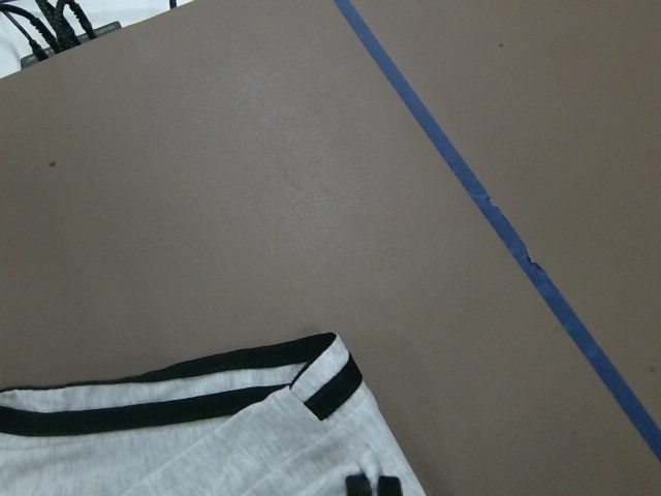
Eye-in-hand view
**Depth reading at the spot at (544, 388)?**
Around 24.4 centimeters

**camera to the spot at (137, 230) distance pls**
Around 27.4 centimeters

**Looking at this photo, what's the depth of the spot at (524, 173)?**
Around 28.9 centimeters

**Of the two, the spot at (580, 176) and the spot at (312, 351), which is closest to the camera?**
The spot at (312, 351)

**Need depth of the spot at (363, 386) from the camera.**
Around 22.4 centimeters

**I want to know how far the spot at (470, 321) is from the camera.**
Around 25.6 centimeters

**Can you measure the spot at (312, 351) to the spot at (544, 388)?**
Around 12.0 centimeters

